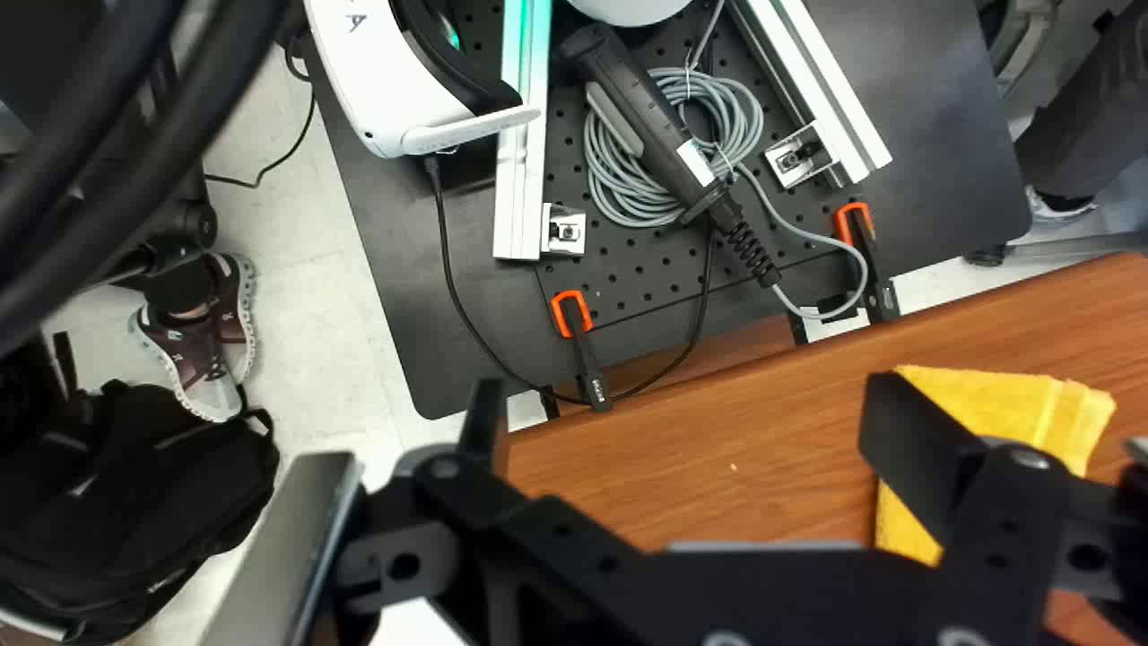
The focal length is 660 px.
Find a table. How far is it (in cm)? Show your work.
Location: (646, 485)
Edge pixels: (820, 342), (873, 521)
Size in pixels = sqrt((873 - 820)^2 + (521 - 342)^2) = 187 px
Real size: about 16.3 cm
Distance from the camera = focal length * real size / size in pixels = 660 * 16.3 / 187 = 57.5 cm
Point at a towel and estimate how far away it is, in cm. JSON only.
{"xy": [1013, 407], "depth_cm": 52.0}
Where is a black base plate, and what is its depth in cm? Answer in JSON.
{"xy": [395, 296], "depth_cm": 58.9}
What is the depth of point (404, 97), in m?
0.45
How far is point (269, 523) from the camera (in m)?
0.10
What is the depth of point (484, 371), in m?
0.60
